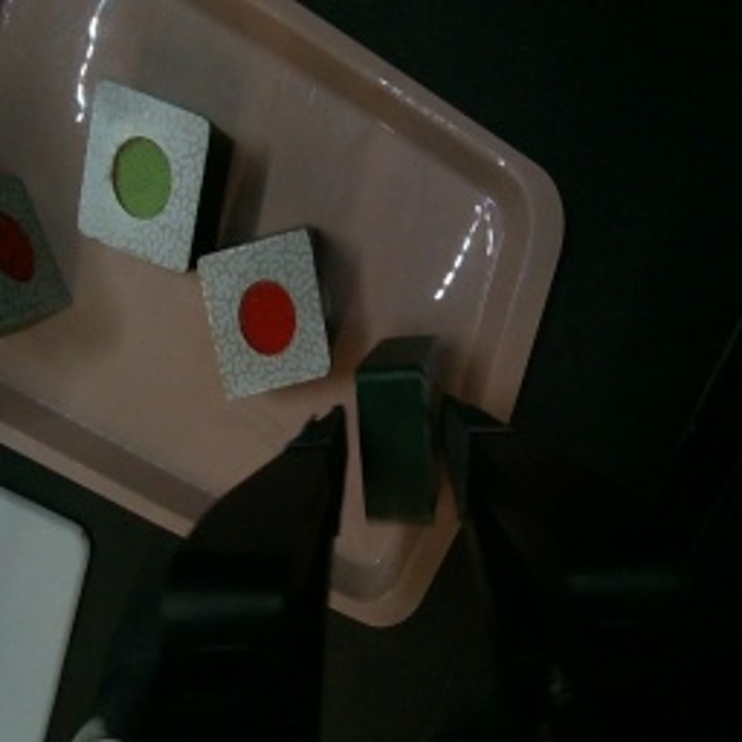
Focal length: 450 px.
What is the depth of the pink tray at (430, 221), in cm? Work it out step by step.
True size: about 18.2 cm
Edges: (62, 266), (552, 266)
Size in pixels = 552 - 62 = 490 px
Distance = focal length * true size / size in pixels = 450 * 18.2 / 490 = 16.7 cm
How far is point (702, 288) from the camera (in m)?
0.17
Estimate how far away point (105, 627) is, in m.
0.20
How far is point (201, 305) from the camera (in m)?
0.17
